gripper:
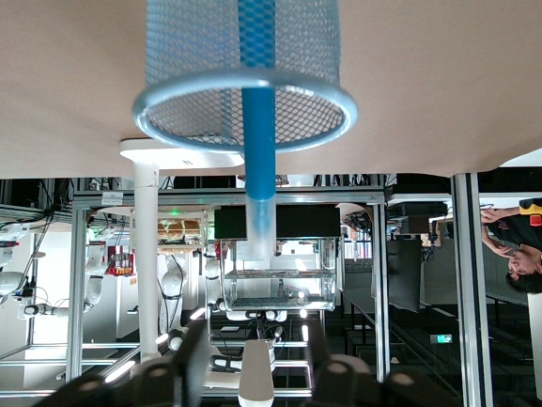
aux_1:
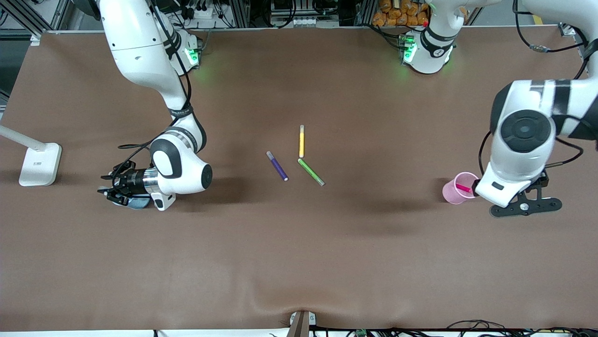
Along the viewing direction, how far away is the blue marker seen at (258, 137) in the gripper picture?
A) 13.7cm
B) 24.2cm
A

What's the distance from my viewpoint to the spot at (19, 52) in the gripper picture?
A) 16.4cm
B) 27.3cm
B

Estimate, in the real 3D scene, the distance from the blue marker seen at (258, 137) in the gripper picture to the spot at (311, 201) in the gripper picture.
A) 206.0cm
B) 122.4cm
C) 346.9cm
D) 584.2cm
B

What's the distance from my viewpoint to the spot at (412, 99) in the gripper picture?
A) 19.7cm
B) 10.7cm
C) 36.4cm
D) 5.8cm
C

